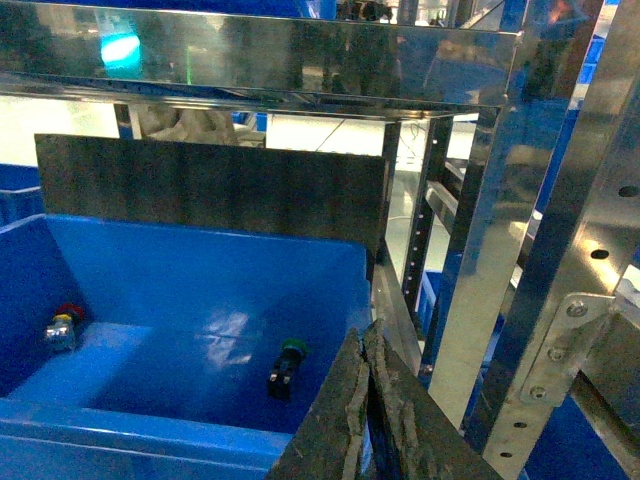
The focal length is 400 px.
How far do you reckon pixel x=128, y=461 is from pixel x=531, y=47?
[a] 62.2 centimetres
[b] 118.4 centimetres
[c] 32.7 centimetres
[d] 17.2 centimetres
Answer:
c
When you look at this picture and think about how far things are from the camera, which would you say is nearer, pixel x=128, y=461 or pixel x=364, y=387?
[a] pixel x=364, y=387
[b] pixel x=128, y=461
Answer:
a
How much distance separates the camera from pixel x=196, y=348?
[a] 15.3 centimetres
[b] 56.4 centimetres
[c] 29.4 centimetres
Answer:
b
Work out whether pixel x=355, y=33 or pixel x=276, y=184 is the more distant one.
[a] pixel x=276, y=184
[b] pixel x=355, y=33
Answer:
a
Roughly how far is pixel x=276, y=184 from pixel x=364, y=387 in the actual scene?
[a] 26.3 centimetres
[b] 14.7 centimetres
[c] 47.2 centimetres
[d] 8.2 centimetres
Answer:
c
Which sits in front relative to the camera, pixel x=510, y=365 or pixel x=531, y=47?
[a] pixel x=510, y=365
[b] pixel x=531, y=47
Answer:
b
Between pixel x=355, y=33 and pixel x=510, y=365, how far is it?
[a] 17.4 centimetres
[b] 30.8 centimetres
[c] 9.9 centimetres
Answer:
b
